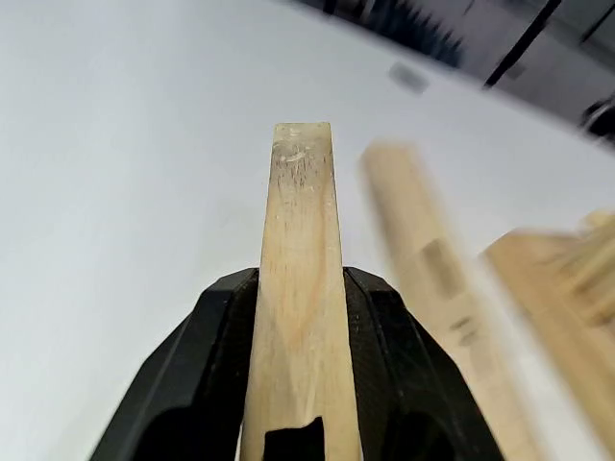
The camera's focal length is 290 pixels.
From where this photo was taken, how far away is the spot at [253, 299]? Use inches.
3.3

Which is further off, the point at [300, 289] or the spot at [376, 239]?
spot at [376, 239]

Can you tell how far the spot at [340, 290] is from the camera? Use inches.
3.3

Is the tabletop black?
No, the tabletop is white.

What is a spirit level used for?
It is used to check whether a surface is level or plumb.

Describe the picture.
A black gripper holds a pale wooden bar above a white surface, with more wooden pieces blurred on the right.

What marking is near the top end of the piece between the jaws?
Dark scuffs and scratches

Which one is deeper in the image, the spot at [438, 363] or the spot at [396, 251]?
spot at [396, 251]

